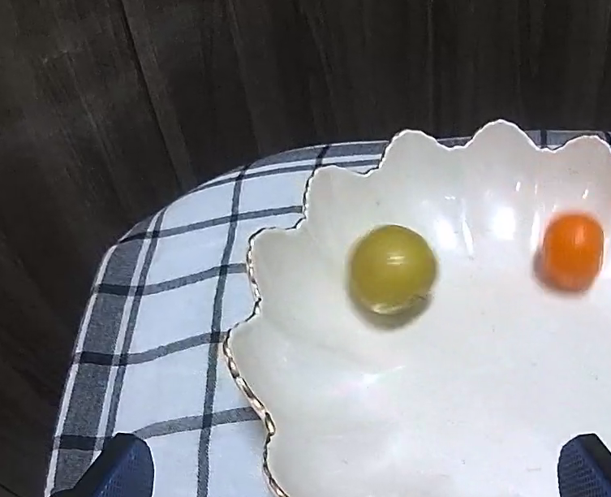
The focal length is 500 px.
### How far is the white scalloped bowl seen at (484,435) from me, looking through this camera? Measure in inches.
8.4

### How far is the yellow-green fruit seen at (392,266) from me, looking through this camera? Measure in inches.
9.5

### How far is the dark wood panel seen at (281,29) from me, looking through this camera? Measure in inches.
20.2

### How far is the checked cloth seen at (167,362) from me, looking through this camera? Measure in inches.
10.9

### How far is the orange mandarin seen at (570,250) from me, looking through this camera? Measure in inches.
9.9

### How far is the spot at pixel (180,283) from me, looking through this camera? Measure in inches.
12.7

